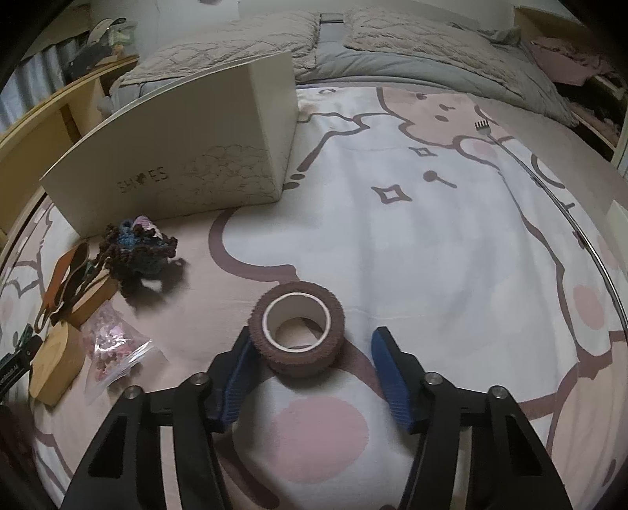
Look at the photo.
Question: If I'm looking through this camera, how far away is the cartoon-print blanket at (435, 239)? A rough figure will do.
Answer: 0.15 m

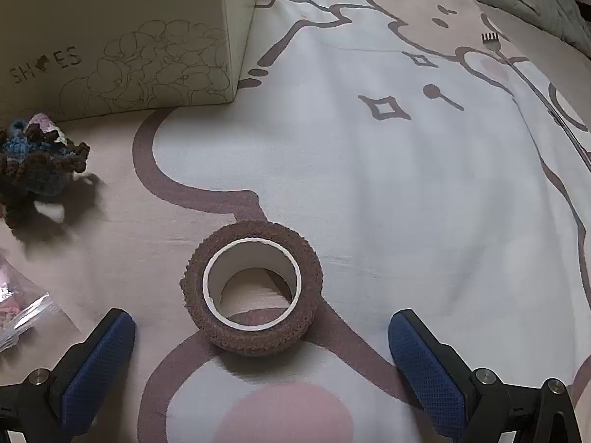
Question: If I'm looking through this camera, how far away is the brown fuzzy tape roll? A rough figure will do.
Answer: 0.09 m

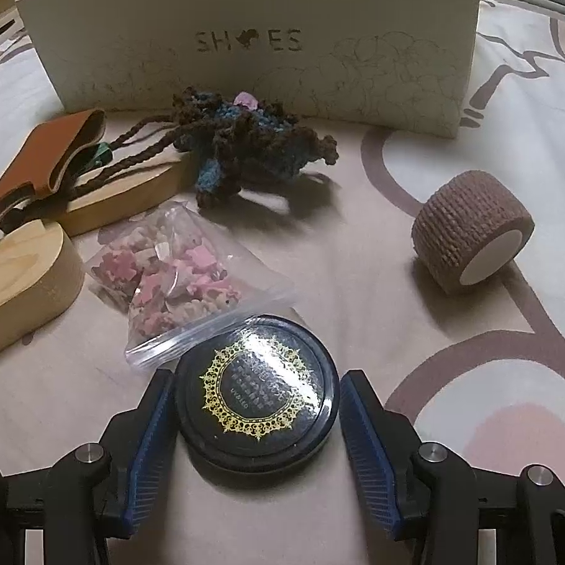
Question: If I'm looking through this camera, how far away is the white box? A rough figure will do.
Answer: 0.15 m

